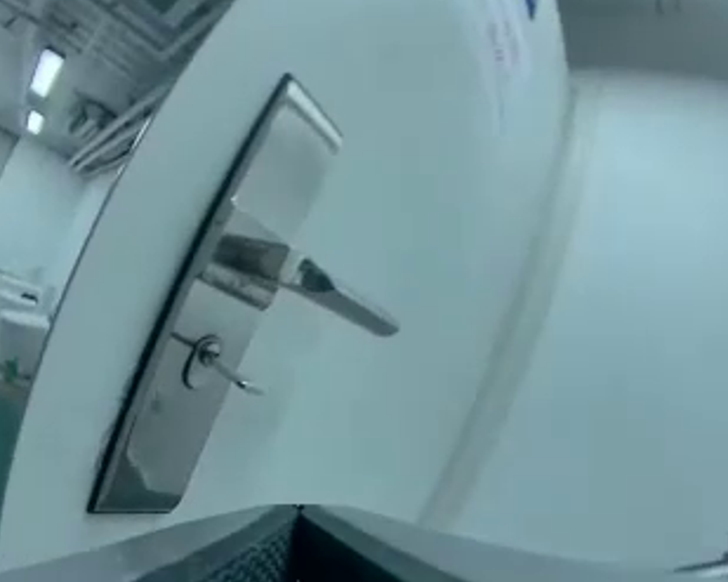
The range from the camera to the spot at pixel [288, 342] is 29.1 centimetres.
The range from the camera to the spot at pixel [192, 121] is 18.5 centimetres.
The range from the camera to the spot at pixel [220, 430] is 25.0 centimetres.
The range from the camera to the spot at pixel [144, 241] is 17.8 centimetres.
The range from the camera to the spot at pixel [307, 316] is 30.3 centimetres.
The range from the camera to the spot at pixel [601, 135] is 95.6 centimetres.
